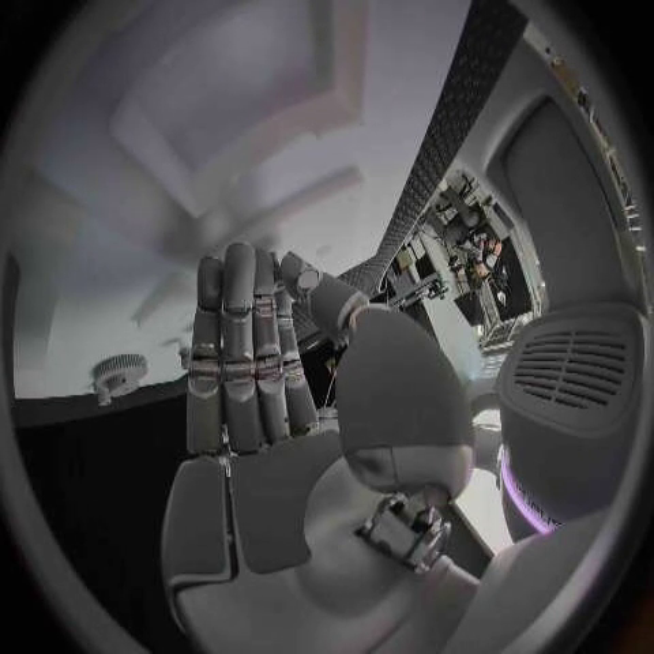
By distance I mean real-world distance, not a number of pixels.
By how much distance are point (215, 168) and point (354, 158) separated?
0.072 m

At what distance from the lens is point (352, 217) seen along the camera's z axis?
138 millimetres

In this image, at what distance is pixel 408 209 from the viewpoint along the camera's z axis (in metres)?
0.181

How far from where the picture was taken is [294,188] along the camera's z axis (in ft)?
0.283

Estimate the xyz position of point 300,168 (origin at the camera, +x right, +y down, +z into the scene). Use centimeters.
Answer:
(-1.0, -6.1, 7.6)

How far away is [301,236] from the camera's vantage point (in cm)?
12.5

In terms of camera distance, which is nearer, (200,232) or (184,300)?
(200,232)

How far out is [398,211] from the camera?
17.5 cm

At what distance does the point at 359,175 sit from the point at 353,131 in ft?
0.098

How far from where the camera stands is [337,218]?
0.128 m

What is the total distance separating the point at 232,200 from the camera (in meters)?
0.073

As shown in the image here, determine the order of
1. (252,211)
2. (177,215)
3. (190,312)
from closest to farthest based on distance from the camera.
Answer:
(177,215) → (252,211) → (190,312)

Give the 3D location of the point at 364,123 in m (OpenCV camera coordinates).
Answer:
(0.021, -0.078, 0.066)

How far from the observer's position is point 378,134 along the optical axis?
2.93 inches

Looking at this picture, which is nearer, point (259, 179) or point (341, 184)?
point (259, 179)

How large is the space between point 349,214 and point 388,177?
38 millimetres

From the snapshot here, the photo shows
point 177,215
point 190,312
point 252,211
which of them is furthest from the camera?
point 190,312

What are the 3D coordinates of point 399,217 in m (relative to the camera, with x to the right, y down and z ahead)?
(0.092, -0.102, 0.190)

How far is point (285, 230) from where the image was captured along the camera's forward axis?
111mm

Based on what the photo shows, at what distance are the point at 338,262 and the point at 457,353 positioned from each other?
385.7 centimetres

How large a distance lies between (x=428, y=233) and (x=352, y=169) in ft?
10.258

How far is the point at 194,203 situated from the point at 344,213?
0.100m
